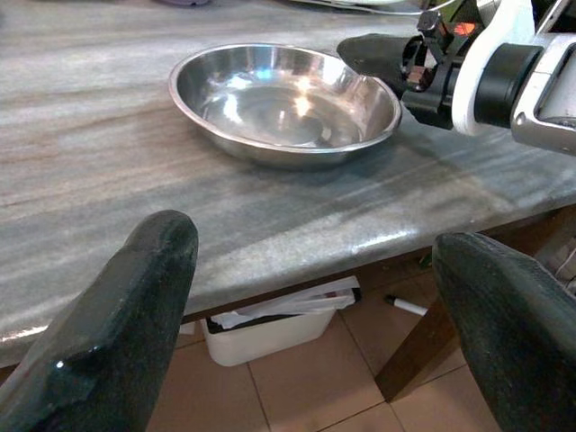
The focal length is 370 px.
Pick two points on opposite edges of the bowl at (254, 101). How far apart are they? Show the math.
Real size ≈ 14.0 cm
Edges: (168, 90), (399, 121)
Size in pixels = √((399 − 168)² + (121 − 90)²) = 233 px
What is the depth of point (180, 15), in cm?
36.2
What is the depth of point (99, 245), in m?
0.159
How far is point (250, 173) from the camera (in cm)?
20.5
